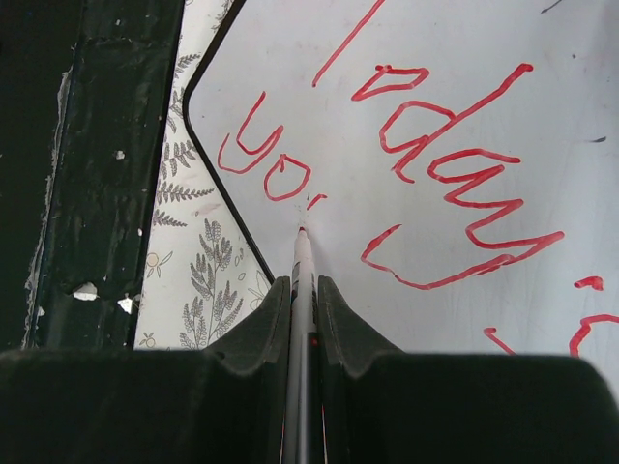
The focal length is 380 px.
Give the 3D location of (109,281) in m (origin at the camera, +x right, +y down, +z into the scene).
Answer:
(-0.128, 0.029, 0.242)

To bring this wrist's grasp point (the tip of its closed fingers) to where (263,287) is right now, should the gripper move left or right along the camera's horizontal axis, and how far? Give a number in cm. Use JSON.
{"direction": "left", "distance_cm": 2.7}

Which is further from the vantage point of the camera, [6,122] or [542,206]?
[6,122]

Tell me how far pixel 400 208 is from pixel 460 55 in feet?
0.193

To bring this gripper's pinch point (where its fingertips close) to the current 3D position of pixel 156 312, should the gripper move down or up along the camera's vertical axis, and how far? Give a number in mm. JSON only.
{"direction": "down", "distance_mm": 29}

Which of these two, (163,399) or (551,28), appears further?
(551,28)

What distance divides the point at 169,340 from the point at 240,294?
53 mm

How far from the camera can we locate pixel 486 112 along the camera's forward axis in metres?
0.124

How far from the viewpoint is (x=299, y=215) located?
196 millimetres

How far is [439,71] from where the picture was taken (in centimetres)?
13.0

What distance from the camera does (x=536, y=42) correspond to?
110 millimetres

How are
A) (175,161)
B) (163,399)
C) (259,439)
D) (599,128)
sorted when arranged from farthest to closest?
(175,161), (599,128), (259,439), (163,399)

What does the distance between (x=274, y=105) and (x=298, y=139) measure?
0.85 inches

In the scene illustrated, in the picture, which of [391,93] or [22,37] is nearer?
[391,93]

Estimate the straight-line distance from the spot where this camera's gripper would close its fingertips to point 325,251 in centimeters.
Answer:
4.1

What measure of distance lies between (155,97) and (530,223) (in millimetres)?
229

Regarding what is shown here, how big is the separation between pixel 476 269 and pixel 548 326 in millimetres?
30

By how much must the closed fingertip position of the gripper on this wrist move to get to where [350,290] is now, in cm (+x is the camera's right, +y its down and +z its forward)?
(2.1, 0.7, 3.3)

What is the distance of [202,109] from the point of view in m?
0.223

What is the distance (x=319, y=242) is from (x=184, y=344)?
115mm

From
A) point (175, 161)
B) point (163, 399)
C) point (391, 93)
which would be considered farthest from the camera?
point (175, 161)

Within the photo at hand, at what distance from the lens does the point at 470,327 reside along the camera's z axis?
0.148 metres

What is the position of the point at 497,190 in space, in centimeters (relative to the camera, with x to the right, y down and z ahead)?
(6.4, -1.5, 12.9)

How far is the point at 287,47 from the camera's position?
17.0 centimetres

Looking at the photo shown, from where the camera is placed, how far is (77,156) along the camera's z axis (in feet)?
0.808

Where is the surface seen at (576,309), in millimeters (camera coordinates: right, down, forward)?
(86, 24, 120)

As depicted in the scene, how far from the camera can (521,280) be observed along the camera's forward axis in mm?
131
